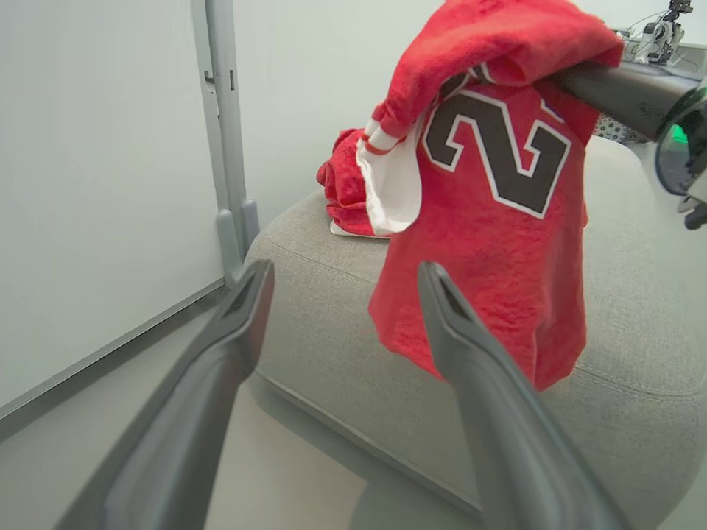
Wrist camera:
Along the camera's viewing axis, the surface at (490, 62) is 15.8 centimeters out.
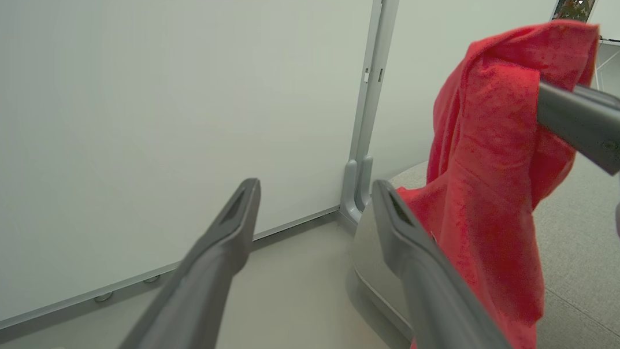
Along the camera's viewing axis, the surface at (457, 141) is 16.1 centimeters out.
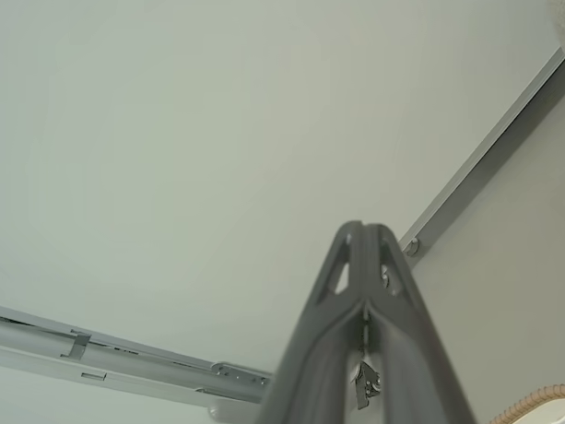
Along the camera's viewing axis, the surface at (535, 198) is 63.1 centimeters out.
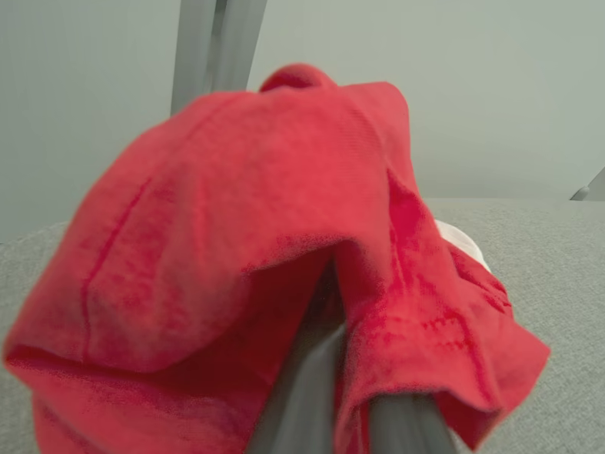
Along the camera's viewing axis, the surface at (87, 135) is 43.2 centimeters out.
